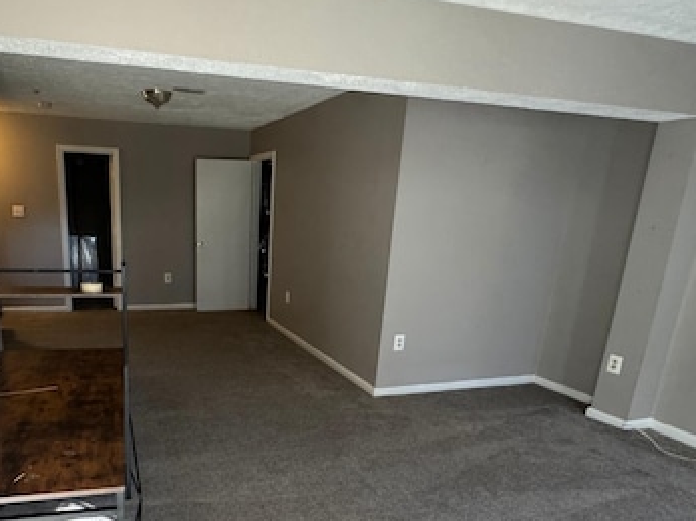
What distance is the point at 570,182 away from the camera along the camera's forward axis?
169 inches

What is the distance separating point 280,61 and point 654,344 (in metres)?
2.96

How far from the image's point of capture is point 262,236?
6.50 meters

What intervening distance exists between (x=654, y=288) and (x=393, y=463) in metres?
2.01

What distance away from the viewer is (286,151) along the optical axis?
5.48 metres

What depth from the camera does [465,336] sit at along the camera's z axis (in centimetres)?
411

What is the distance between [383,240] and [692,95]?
1798 mm

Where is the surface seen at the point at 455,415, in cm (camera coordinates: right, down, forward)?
(72, 112, 358)

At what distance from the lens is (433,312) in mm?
3943

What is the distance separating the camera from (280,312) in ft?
18.0

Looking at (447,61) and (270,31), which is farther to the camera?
(447,61)

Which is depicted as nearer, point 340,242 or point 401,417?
point 401,417

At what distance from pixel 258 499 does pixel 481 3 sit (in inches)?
96.6

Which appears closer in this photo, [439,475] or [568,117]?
[439,475]

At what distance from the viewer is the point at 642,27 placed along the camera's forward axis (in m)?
2.97

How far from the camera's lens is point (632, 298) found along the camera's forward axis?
3662 mm

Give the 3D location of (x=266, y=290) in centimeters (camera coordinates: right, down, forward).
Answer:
(-104, 40, 596)

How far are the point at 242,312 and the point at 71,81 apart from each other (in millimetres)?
3325

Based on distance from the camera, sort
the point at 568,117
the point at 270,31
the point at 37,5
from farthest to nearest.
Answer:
the point at 568,117 > the point at 270,31 > the point at 37,5

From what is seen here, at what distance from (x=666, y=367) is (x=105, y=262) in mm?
6092

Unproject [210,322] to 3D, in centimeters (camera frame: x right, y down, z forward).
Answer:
(-168, 77, 569)

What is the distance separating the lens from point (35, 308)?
18.1ft

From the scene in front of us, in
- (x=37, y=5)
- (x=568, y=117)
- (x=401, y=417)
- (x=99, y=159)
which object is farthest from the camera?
(x=99, y=159)
